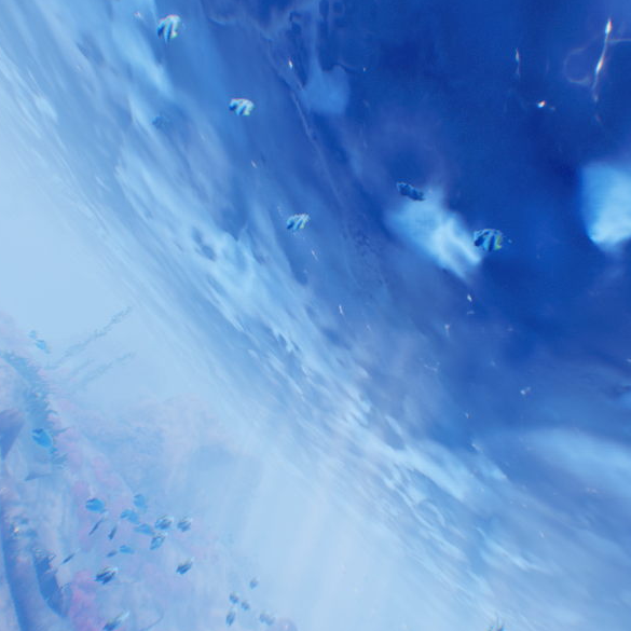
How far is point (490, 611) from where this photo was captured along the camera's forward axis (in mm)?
25159

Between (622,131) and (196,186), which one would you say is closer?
(622,131)

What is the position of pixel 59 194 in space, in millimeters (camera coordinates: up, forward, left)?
(11620, 33310, 24714)

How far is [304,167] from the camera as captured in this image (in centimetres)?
909

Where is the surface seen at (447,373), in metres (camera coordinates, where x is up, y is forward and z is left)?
(-1.80, 10.58, -4.02)

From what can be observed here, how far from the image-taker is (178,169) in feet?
45.4

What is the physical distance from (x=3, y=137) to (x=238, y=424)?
1796 inches

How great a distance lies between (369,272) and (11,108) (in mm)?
30922

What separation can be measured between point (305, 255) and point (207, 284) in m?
10.8

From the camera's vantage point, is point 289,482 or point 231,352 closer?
point 231,352

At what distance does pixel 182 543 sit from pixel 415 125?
27.8 meters

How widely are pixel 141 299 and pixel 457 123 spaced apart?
137 feet

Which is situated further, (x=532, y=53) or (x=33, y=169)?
(x=33, y=169)

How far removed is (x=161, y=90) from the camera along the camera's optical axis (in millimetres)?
11160

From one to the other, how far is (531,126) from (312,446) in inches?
1120

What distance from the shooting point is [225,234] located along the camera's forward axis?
14.7 meters

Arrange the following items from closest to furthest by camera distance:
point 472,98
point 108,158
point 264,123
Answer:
point 472,98 → point 264,123 → point 108,158

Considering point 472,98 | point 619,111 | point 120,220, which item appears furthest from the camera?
point 120,220

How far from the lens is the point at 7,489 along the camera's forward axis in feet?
37.3

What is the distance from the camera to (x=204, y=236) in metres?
16.4

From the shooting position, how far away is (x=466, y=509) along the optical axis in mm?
16195

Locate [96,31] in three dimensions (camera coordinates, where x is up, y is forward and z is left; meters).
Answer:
(9.33, 11.52, 7.23)

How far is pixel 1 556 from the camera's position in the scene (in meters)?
10.1
